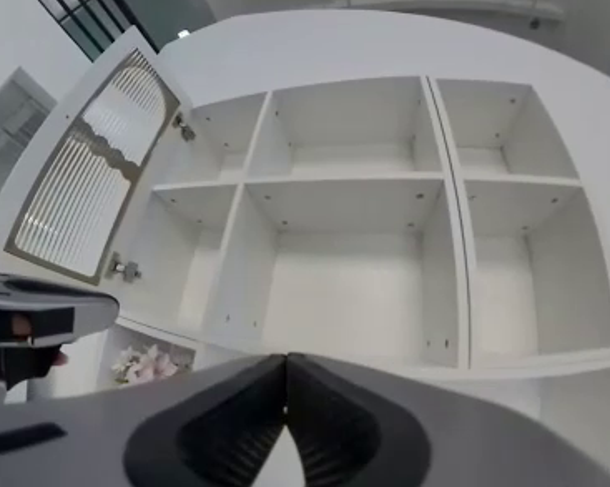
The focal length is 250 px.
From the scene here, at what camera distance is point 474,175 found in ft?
1.265

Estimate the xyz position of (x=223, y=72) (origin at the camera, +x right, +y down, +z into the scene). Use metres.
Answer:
(-0.464, -0.989, 1.220)

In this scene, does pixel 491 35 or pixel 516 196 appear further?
pixel 491 35

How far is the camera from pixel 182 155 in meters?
0.669

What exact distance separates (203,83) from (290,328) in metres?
1.396

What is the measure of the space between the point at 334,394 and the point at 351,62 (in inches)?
49.37

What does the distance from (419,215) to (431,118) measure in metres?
0.206

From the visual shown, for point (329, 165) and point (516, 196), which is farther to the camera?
point (329, 165)

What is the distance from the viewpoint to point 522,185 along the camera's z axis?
1.211ft

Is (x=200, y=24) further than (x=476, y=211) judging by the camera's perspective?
Yes

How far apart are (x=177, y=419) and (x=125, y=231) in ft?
1.959

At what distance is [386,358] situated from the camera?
1.718ft

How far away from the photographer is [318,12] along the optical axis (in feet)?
4.356

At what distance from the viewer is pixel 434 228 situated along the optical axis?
0.472 meters

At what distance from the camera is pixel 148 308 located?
1.911 feet

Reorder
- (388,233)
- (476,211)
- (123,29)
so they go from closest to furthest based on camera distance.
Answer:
(476,211) → (388,233) → (123,29)

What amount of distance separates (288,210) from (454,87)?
1.674 feet

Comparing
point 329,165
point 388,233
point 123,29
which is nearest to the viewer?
point 388,233

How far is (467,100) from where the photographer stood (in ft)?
1.717

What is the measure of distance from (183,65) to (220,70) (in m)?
0.515

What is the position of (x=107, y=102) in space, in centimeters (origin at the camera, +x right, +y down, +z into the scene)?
(-43.7, -30.9, 41.3)

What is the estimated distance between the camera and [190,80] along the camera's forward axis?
1297mm

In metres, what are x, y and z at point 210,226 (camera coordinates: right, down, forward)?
(-0.299, -0.051, 0.759)
